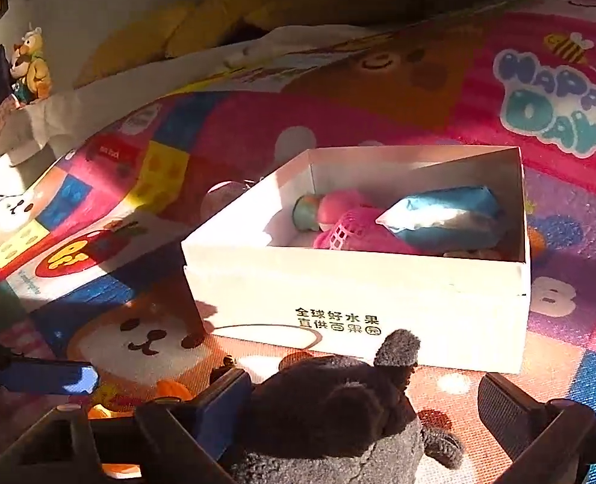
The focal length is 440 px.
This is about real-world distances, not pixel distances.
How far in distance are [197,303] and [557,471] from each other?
0.806ft

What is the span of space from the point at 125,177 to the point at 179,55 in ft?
2.237

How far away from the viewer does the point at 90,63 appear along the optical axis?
1334 millimetres

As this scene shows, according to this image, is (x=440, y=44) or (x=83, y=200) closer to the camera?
(x=440, y=44)

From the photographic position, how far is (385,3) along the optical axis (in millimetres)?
961

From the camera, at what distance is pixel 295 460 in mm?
103

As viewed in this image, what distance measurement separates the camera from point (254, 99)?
50.9 cm

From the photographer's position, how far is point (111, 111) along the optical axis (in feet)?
4.188

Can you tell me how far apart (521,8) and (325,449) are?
52.2cm

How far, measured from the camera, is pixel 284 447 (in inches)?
4.12

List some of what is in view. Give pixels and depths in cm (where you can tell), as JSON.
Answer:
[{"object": "blue pack", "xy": [442, 209], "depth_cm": 25.8}, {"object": "pink net ball", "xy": [352, 230]}]

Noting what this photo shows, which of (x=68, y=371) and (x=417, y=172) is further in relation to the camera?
(x=417, y=172)

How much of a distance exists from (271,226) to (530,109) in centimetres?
26.0

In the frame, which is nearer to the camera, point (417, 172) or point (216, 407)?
point (216, 407)

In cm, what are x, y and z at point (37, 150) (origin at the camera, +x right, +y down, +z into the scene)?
(-93.7, -33.3, 138.4)

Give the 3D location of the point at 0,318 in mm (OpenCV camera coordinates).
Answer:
(-287, 66, 356)

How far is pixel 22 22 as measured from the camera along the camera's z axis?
4.970 ft

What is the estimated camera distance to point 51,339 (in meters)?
0.311
